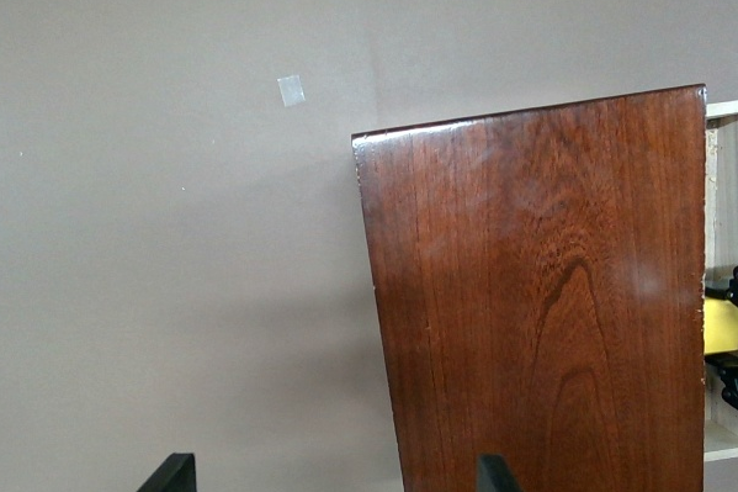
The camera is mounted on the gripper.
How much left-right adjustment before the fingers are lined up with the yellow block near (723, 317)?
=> Right 335 mm.
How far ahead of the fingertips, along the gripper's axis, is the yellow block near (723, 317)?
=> 270 mm.
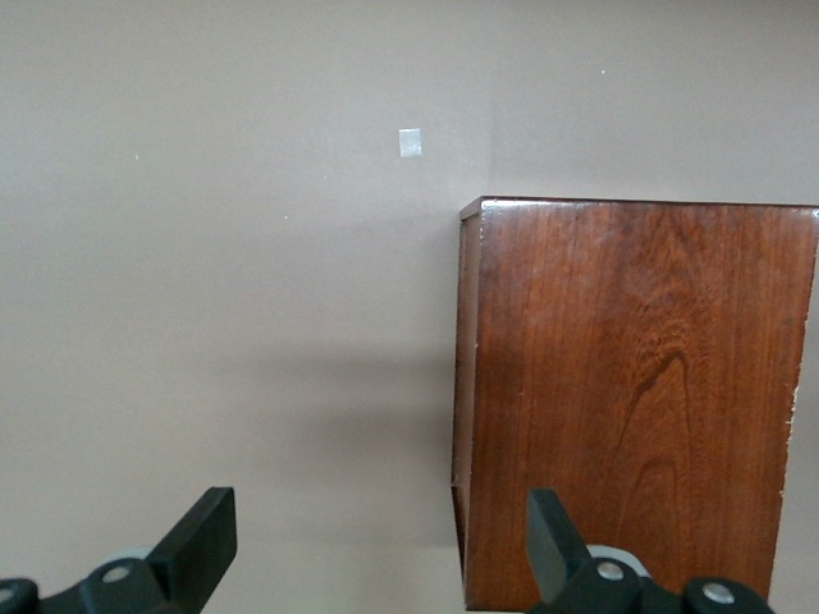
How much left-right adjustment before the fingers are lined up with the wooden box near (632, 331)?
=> Right 178 mm.
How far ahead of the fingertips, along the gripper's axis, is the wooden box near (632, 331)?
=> 219 mm.
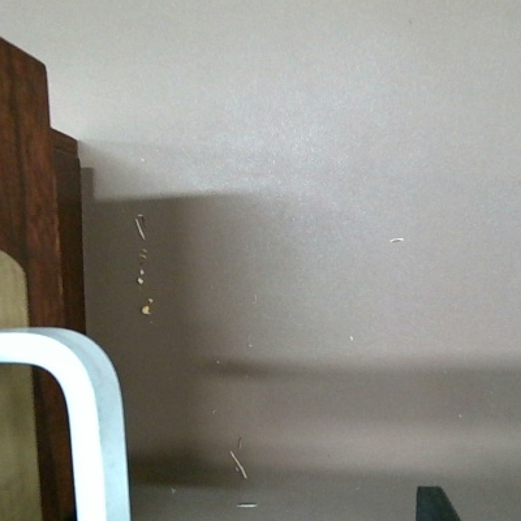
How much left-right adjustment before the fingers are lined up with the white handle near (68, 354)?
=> Left 44 mm.
